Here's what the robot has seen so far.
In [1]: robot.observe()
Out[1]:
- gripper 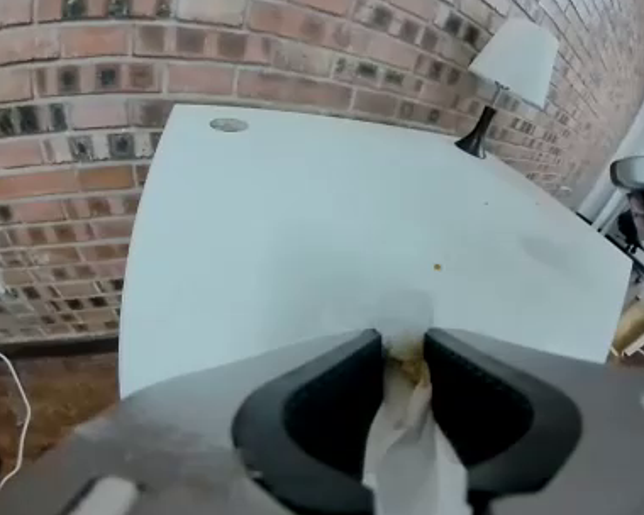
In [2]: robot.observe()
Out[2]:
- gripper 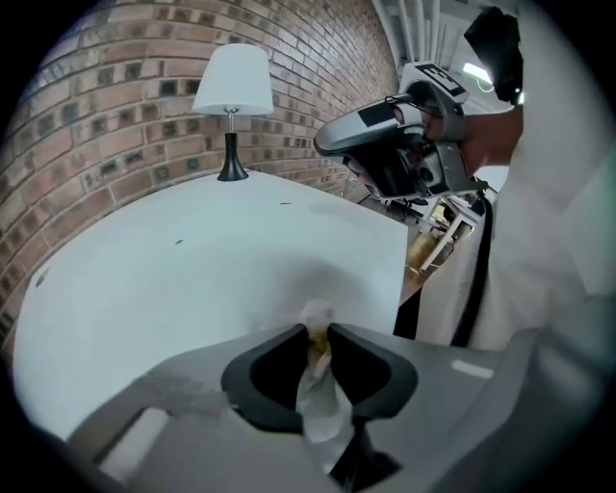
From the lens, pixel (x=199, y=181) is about 35.1 centimeters away.
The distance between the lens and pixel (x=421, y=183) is 13.2 centimeters.
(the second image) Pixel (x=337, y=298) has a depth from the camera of 14.0 centimeters.
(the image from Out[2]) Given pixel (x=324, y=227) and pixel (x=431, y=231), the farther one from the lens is pixel (x=431, y=231).
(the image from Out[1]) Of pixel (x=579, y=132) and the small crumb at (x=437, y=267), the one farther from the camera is pixel (x=579, y=132).
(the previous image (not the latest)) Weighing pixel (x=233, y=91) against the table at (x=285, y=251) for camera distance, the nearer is the table at (x=285, y=251).
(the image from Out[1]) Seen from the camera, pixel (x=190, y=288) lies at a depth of 18.4 centimeters.
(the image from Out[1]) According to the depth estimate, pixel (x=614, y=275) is 27.2 centimeters from the camera.
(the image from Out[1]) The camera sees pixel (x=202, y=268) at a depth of 19.7 centimeters.
